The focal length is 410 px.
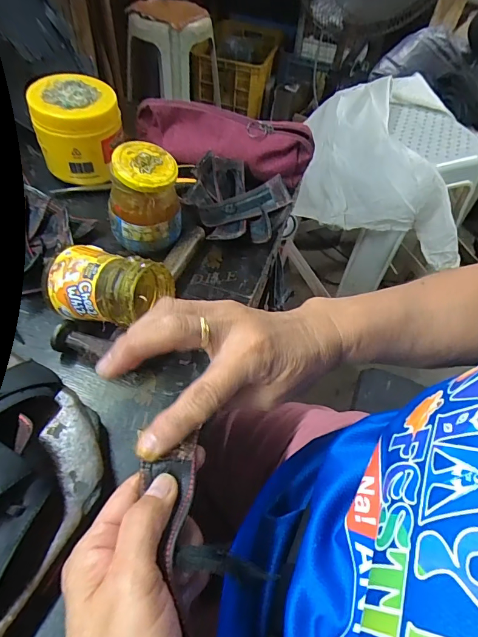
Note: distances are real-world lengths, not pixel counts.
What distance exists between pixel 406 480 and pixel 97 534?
0.503 feet

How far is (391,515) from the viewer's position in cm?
18.9

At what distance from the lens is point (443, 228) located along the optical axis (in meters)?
0.944

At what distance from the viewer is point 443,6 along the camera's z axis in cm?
132.9

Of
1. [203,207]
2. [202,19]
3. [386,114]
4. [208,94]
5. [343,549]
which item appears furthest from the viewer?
[208,94]

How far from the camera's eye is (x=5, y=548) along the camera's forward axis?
0.761ft

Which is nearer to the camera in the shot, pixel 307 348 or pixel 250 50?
pixel 307 348

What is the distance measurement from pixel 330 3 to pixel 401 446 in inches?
49.59

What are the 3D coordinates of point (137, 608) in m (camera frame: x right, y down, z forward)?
(-0.042, 0.121, 0.169)

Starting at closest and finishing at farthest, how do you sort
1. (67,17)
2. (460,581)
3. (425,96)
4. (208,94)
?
(460,581) → (425,96) → (67,17) → (208,94)

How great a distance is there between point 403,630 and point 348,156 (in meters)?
0.940

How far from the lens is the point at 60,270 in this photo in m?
0.331

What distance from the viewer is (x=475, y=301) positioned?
0.315 m

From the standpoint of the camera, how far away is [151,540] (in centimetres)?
19.4

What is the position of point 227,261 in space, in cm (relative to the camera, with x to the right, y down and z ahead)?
(-1.3, -6.1, 44.1)

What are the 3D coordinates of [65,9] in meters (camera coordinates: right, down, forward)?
(-0.484, -0.861, 1.135)

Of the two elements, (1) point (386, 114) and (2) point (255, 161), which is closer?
(2) point (255, 161)

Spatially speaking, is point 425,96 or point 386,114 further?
point 425,96

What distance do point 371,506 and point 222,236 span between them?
11.61 inches

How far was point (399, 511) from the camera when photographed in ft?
0.608

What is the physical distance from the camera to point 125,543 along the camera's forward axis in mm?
190

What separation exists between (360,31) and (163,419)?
1.321 meters

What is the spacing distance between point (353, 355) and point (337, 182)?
76.8 centimetres
